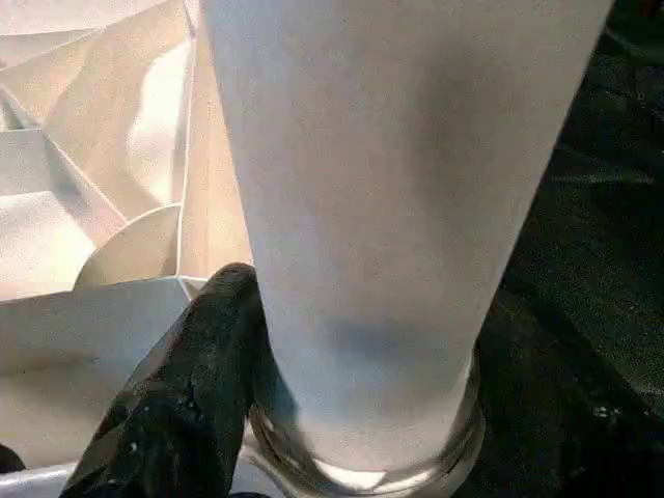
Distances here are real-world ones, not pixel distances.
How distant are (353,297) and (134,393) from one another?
3.6cm

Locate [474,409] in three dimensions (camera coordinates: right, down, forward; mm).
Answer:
(32, 35, 91)

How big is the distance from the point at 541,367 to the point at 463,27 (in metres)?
0.058

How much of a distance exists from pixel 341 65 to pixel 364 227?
0.79 inches

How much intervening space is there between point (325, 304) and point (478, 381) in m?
0.046

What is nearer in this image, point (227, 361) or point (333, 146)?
point (333, 146)

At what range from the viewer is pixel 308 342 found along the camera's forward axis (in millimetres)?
71

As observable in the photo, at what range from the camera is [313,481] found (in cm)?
9.1

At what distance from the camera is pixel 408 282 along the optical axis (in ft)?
0.195

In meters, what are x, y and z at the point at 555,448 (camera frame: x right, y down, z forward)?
(0.037, 0.033, 0.068)

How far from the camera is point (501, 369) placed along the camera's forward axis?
82 millimetres

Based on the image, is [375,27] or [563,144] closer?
[375,27]

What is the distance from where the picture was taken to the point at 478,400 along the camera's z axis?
9.0 cm

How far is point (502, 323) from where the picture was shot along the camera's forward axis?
80mm

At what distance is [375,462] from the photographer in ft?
0.288

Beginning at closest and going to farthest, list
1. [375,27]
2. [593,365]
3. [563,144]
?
[375,27]
[593,365]
[563,144]

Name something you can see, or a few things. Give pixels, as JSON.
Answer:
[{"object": "round socket ring", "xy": [363, 477]}]

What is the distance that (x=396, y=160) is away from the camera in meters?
0.048
